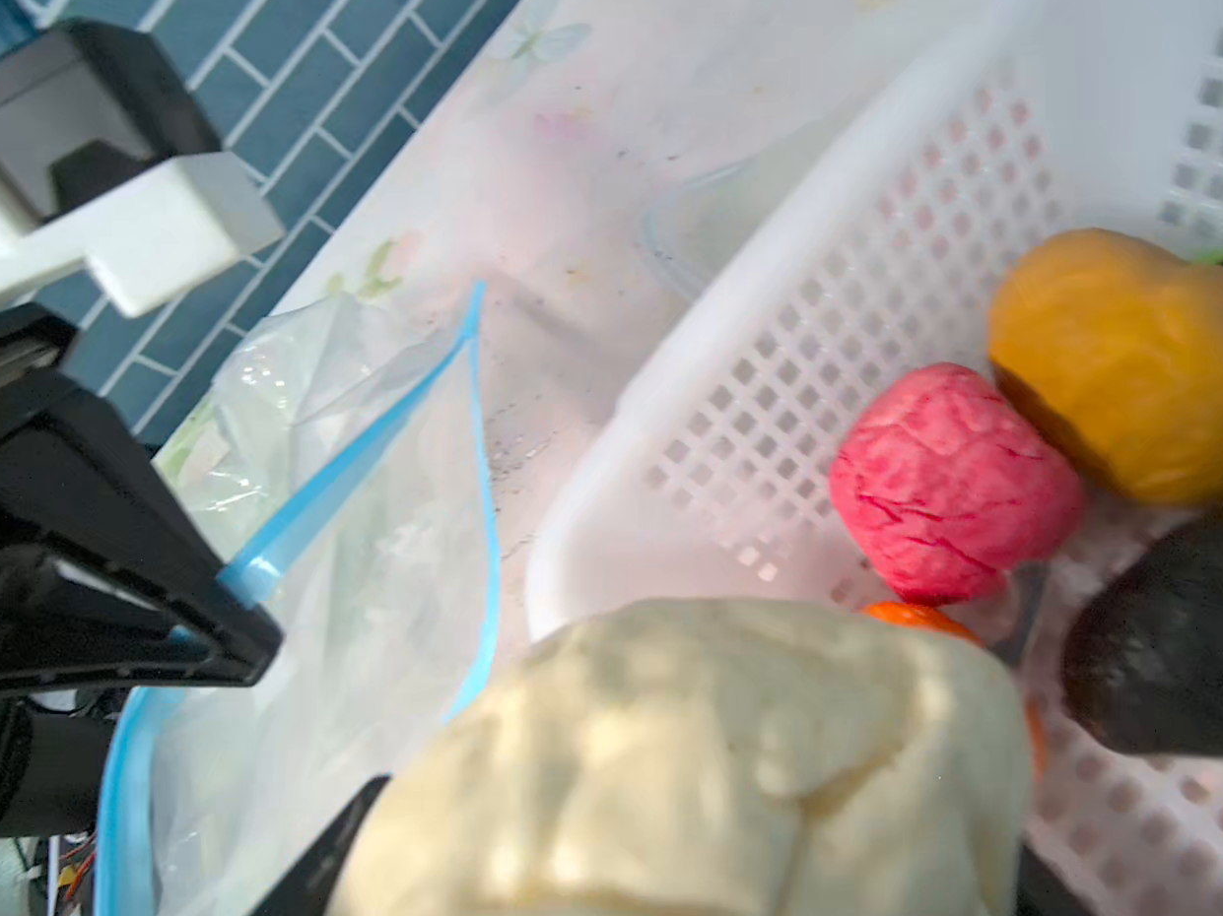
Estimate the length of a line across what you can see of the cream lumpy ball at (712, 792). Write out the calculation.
Real size ≈ 6.8 cm
Endpoints: (384, 792), (1032, 792)
Size in pixels = 1032 − 384 = 648 px
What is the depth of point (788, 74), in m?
0.381
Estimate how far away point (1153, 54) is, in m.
0.198
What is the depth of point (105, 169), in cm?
12.1
